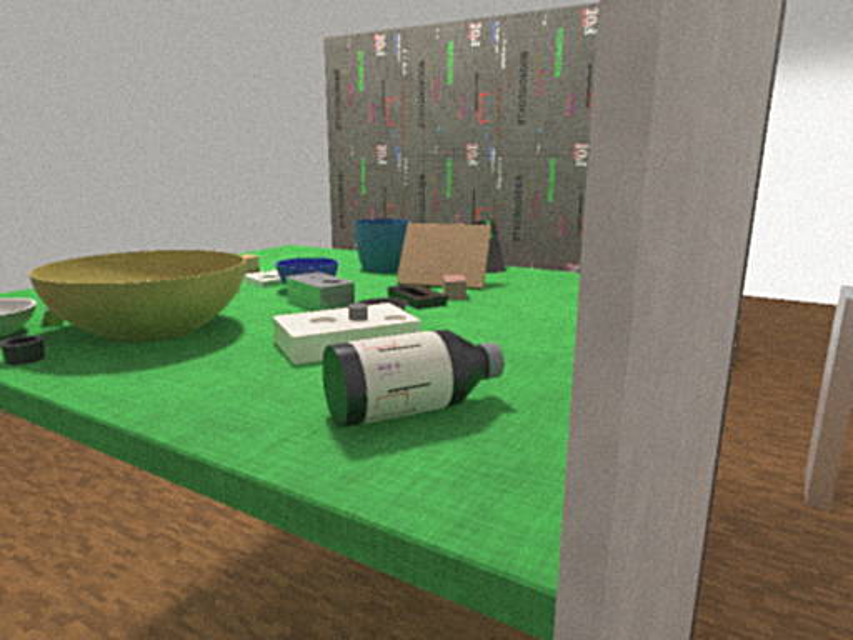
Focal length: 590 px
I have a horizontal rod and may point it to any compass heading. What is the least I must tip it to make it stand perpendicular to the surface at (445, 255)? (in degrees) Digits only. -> 37
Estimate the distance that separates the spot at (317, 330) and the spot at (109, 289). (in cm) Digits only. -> 19.9
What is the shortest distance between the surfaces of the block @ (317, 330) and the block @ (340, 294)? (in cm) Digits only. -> 9.1
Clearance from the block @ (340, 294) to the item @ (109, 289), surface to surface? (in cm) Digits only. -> 8.4
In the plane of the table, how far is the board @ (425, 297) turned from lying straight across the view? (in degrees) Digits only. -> 62
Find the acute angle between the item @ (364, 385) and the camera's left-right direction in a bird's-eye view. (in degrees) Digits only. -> 26
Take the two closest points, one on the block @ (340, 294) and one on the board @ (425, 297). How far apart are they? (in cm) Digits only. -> 6.7
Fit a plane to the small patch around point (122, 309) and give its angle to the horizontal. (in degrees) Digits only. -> 64
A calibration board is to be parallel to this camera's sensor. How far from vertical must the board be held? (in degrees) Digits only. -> 15
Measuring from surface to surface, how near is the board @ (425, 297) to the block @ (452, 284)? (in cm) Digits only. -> 1.3
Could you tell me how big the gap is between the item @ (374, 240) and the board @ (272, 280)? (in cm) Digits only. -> 13.2
